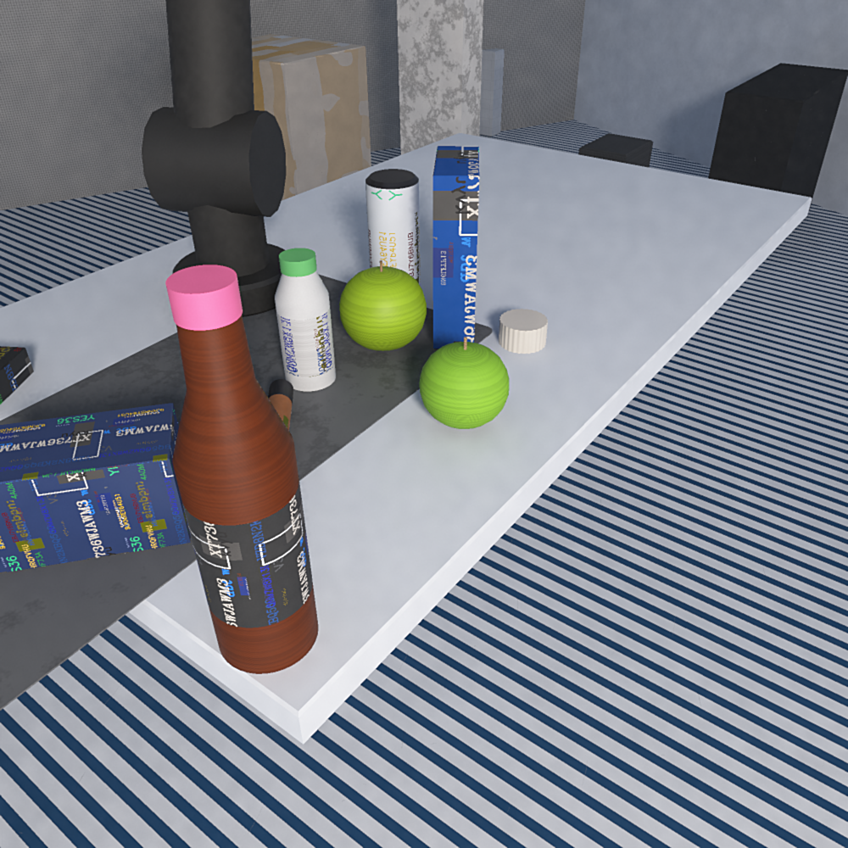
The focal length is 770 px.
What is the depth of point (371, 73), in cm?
329.5
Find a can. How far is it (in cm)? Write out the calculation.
Location: (393, 220)
Edges: (368, 227), (418, 227)
Size in pixels = 418 − 368 = 50 px
Physical size ≈ 5.1 cm
Distance from the camera = focal length × physical size ÷ size in pixels = 770 × 5.1 ÷ 50 = 78.5 cm
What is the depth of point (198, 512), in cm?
37.4
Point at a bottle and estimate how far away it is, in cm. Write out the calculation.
Location: (304, 322)
Edges: (297, 247), (310, 390)
Size in pixels = √((310 − 297)² + (390 − 247)²) = 144 px
Physical size ≈ 12.4 cm
Distance from the camera = focal length × physical size ÷ size in pixels = 770 × 12.4 ÷ 144 = 66.3 cm
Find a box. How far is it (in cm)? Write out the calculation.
Location: (454, 242)
Edges: (433, 247), (477, 247)
Size in pixels = 477 − 433 = 44 px
Physical size ≈ 3.8 cm
Distance from the camera = focal length × physical size ÷ size in pixels = 770 × 3.8 ÷ 44 = 66.5 cm
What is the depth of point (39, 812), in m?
1.00
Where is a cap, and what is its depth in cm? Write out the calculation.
Location: (522, 331)
Edges: (499, 331), (546, 331)
Size in pixels = 546 − 499 = 47 px
Physical size ≈ 4.5 cm
Distance from the camera = focal length × physical size ÷ size in pixels = 770 × 4.5 ÷ 47 = 73.7 cm
